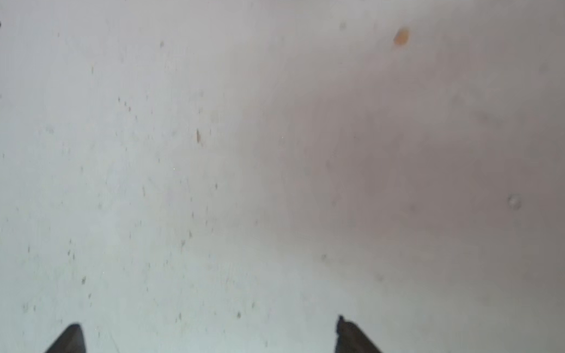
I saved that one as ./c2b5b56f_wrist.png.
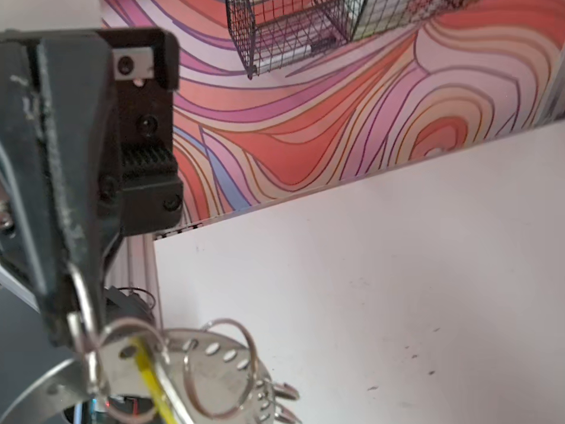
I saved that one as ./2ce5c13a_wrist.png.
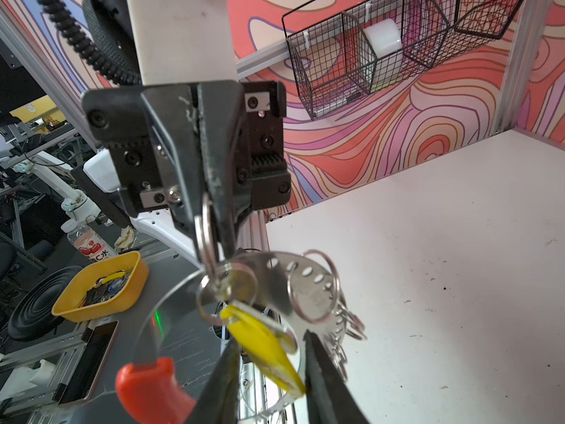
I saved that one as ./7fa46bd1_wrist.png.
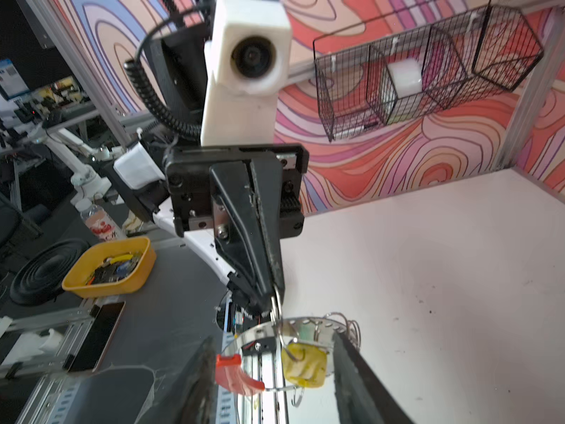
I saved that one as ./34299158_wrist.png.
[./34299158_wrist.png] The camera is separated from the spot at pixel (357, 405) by 7.1 centimeters.
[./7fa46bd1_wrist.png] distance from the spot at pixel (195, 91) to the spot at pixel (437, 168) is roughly 71.9 centimeters
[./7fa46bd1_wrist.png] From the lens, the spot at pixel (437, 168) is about 66.1 centimeters away.
